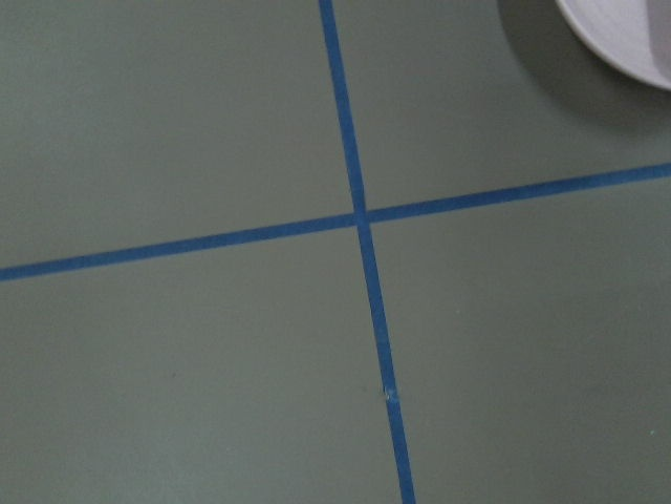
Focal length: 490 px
**Using depth, how far is the point at (151, 84) from the point at (8, 83)? Use a full sentence.**
The estimated distance from the point at (8, 83) to the point at (151, 84) is 0.107 m.

**Give me the range from the camera to the point at (128, 177). Use a full sentence.**
The photo places the point at (128, 177) at a depth of 0.357 m.

**Tell me the distance from the viewpoint to the point at (8, 83). Use a full sentence.**
As far as I can tell, the point at (8, 83) is 0.358 m from the camera.

